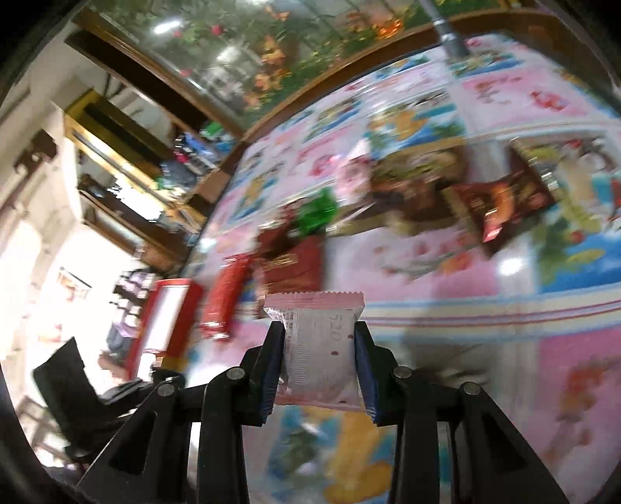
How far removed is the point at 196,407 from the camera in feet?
0.21

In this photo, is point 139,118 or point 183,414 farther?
point 139,118

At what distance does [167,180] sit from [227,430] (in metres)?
2.25

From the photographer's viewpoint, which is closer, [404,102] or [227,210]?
[404,102]

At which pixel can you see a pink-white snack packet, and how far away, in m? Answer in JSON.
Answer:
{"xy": [318, 341], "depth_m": 0.105}

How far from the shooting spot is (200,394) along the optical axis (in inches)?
2.68

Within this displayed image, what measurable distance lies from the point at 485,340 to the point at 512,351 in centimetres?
1.6

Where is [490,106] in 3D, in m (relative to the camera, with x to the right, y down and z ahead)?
(0.171, -0.158, 0.147)

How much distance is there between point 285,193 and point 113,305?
10.636 ft

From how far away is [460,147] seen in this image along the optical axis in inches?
5.31

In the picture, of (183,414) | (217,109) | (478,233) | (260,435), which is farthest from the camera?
(217,109)

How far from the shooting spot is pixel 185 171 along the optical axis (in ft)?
5.47

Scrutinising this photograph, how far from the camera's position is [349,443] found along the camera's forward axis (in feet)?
0.34

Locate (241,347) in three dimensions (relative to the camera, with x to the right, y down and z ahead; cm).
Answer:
(-7.2, 7.8, 21.1)

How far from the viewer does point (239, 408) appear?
0.210ft

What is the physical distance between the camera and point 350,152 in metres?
0.26

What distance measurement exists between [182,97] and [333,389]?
202.5cm

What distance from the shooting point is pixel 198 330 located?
0.966 ft
